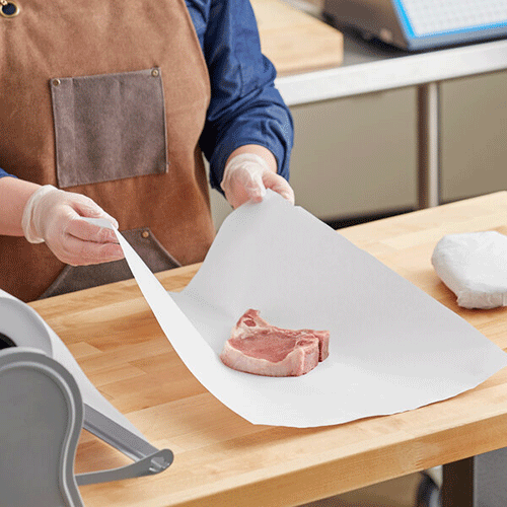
In the depth comparison of the bone in pork chop and the apron chest pocket, the closer one is the bone in pork chop.
To fit around the apron chest pocket, the fingers should spread 0.19m.
The real-world width of the white latex glove seen at (x=69, y=227) is close to 0.09m.
